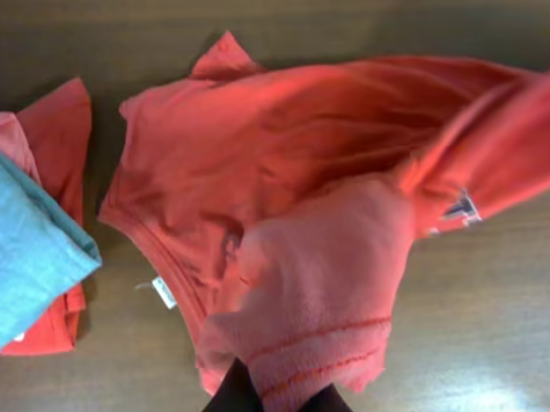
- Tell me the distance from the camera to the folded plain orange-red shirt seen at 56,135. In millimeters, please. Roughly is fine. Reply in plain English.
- 362 millimetres from the camera.
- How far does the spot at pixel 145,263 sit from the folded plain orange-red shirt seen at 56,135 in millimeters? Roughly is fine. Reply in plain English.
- About 149 millimetres apart.
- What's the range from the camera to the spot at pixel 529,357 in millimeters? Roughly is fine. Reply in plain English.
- 389 millimetres, roughly.
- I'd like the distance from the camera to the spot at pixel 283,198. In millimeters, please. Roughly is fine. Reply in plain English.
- Roughly 389 millimetres from the viewpoint.
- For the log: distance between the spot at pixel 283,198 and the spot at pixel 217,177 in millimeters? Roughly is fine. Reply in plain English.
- Straight line: 71 millimetres.
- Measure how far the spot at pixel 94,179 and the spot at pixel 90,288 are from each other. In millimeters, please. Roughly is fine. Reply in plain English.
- It's about 110 millimetres.
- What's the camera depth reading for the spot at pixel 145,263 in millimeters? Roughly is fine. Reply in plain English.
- Somewhere near 379 millimetres.
